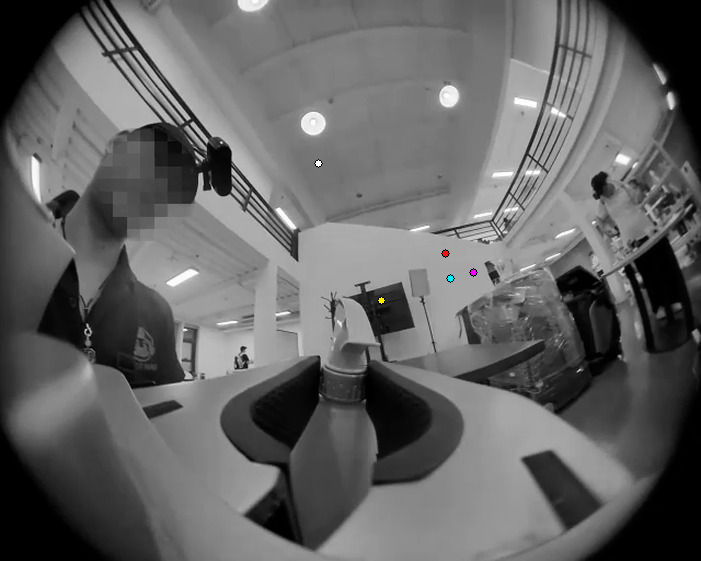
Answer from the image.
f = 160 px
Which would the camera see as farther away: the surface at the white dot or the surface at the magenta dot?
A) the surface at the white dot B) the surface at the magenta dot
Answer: A
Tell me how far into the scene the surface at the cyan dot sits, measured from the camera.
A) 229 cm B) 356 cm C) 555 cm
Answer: A
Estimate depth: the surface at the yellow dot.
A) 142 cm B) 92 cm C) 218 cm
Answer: C
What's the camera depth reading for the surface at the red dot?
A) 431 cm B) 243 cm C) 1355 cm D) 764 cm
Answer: B
